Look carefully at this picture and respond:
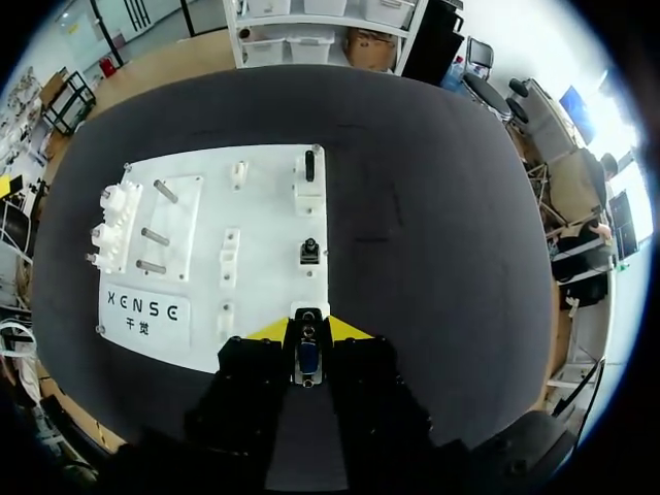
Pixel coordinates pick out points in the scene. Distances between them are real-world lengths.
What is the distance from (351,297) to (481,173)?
11.44 inches

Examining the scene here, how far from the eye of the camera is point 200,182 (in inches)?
8.47

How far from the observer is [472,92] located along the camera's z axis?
2.306 feet

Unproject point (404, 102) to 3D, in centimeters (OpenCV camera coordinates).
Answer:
(14.7, -23.6, 29.5)

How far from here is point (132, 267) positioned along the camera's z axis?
0.185 meters

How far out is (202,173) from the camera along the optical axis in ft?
0.733

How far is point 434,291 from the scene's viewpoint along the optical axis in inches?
8.44

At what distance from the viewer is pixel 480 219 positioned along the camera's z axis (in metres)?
0.245

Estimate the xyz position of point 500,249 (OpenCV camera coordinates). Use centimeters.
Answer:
(26.6, 1.2, 23.6)

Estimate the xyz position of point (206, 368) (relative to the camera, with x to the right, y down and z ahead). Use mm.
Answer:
(-110, 127, 170)

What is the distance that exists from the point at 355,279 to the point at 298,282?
5.6 centimetres

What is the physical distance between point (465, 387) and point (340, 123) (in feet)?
1.283

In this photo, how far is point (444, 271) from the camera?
221 mm

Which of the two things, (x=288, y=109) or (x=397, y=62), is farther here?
(x=397, y=62)

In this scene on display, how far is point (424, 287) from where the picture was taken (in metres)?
0.215

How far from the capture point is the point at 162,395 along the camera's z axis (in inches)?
6.14

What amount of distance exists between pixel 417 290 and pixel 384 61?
1.506m

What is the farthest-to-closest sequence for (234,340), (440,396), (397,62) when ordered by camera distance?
(397,62)
(440,396)
(234,340)

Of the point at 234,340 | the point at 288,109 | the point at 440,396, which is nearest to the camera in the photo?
the point at 234,340

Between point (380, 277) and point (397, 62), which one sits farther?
point (397, 62)

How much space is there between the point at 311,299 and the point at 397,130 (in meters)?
0.257

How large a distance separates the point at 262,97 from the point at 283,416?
0.416 m
